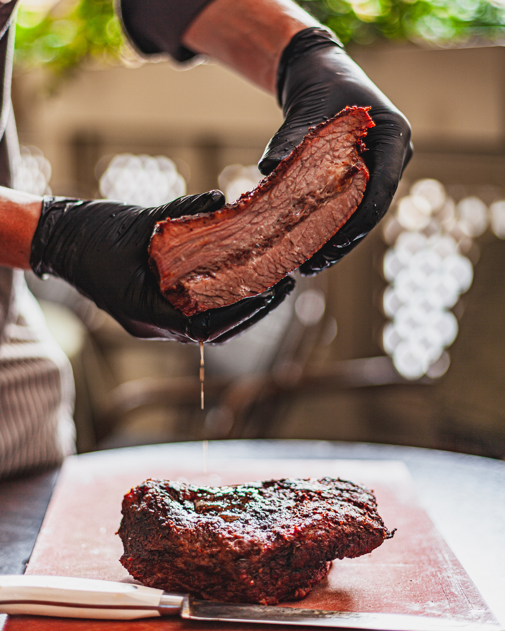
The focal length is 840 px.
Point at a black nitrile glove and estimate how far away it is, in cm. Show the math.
Pixel: (126, 272)
Opposite edges: (39, 221), (253, 323)
Size in the image = √((253 - 39)² + (323 - 221)²) = 237 px
Real size ≈ 19.0 cm
Depth = focal length × real size / size in the image = 840 × 19.0 / 237 = 67.3 cm
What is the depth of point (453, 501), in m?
0.816
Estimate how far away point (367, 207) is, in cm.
65.4
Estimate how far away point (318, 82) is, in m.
0.715
